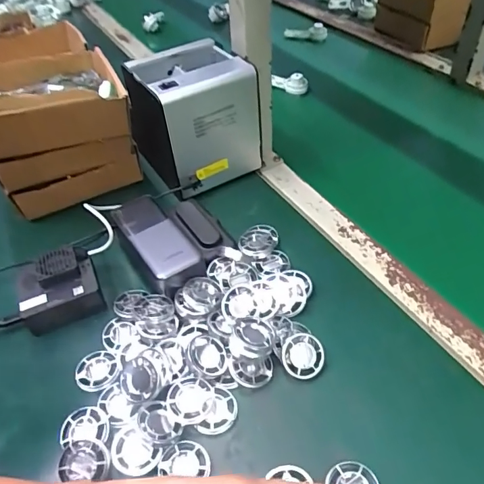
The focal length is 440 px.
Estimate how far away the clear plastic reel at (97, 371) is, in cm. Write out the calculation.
Edge pixels: (75, 371), (119, 371)
Physical span ≈ 4.2 cm
Span in the image = 119 - 75 = 44 px
Distance from the camera = focal length · physical span / span in the image = 440 · 4.2 / 44 = 42.0 cm
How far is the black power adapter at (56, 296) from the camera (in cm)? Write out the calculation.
Edge pixels: (18, 303), (96, 273)
Physical span ≈ 8.7 cm
Span in the image = √((96 - 18)² + (303 - 273)²) = 84 px
Distance from the camera = focal length · physical span / span in the image = 440 · 8.7 / 84 = 45.6 cm
